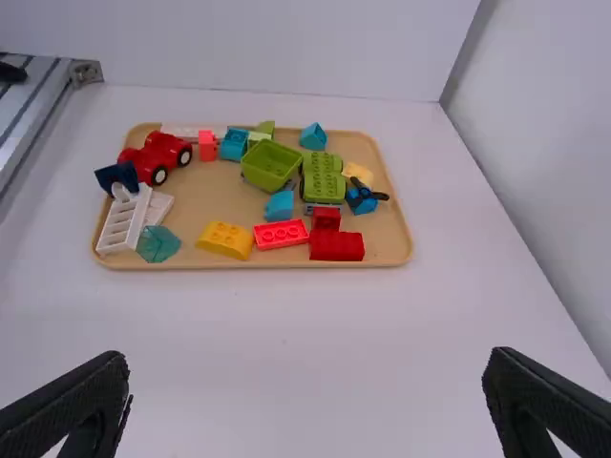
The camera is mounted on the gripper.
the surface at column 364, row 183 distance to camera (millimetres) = 521
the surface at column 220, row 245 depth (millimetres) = 422
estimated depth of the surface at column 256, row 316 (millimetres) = 395
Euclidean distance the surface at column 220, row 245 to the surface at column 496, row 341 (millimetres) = 327
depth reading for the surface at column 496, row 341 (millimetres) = 414
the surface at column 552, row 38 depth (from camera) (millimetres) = 512
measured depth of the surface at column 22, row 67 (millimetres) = 575
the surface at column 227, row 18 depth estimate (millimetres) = 587
